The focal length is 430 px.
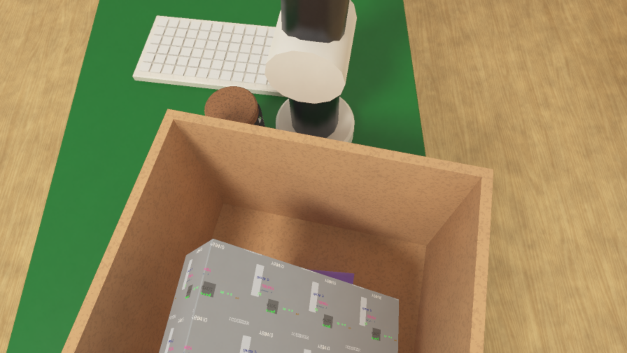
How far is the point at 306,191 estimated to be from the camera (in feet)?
1.59

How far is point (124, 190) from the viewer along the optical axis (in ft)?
1.99

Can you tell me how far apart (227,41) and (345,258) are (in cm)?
40.2

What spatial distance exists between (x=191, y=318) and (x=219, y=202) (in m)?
0.28

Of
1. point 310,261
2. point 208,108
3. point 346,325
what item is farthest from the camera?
point 310,261

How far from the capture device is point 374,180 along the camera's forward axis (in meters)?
0.42

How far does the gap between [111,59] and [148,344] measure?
0.48 meters

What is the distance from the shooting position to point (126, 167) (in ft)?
2.04

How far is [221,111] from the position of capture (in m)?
0.51

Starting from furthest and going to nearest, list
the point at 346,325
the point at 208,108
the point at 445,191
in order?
the point at 208,108, the point at 445,191, the point at 346,325

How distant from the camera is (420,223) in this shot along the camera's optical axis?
49.4 cm

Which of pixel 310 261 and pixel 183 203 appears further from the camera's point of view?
pixel 310 261

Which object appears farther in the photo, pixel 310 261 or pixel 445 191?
pixel 310 261

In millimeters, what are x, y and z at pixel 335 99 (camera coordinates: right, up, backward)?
(27, 95, -529)

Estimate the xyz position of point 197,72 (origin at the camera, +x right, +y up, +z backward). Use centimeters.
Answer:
(-18.4, 16.5, -67.5)

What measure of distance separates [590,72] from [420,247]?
4.193ft

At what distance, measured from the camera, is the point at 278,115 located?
61.3 centimetres

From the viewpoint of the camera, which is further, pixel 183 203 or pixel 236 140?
pixel 183 203

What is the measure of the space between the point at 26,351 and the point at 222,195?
30.0 centimetres

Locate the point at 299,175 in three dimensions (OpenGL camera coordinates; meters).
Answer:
(-0.015, 0.001, -0.448)

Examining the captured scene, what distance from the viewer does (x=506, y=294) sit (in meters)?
1.15

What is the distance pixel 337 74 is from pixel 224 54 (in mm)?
317

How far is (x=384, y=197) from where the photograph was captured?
0.45m
